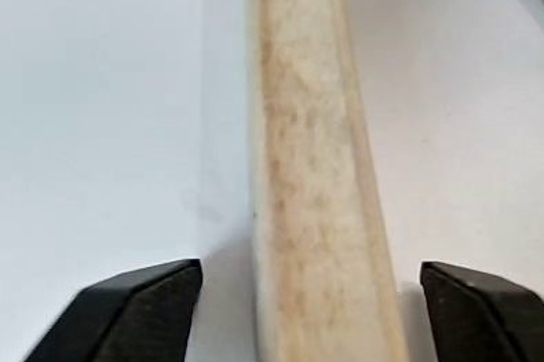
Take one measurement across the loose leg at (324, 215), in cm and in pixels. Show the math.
Physical size ≈ 2.4 cm
Opposite edges: (255, 227), (379, 207)
Size in the image = √((379 − 255)² + (227 − 207)²) = 126 px
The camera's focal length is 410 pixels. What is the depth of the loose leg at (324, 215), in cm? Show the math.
Distance = focal length × physical size ÷ size in the image = 410 × 2.4 ÷ 126 = 7.8 cm
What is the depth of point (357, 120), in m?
0.086
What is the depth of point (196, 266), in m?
0.091
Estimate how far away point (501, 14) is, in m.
0.146
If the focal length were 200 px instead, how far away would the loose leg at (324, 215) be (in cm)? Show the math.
Distance = focal length × physical size ÷ size in the image = 200 × 2.4 ÷ 126 = 3.8 cm
